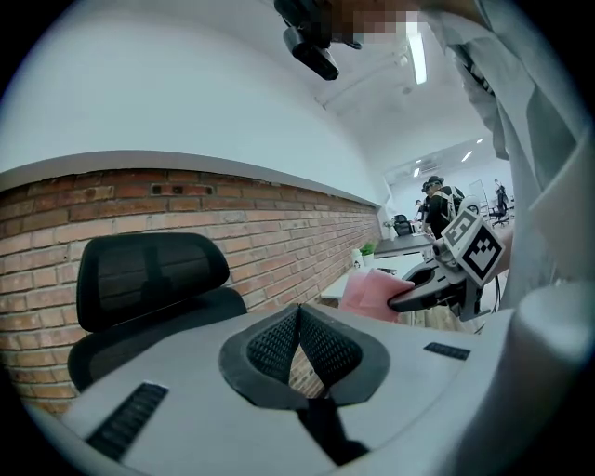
1. Between the point at (341,359) and the point at (284,106), what's closest to the camera?
the point at (341,359)
2. Between the point at (324,177) and the point at (332,218), what's closest to the camera?
the point at (324,177)
3. Between the point at (244,299) and the point at (302,284), what's closest to the camera?
the point at (244,299)
4. Is the separation between the point at (290,217) and the camera under 150 centimetres? Reply YES or NO.
YES
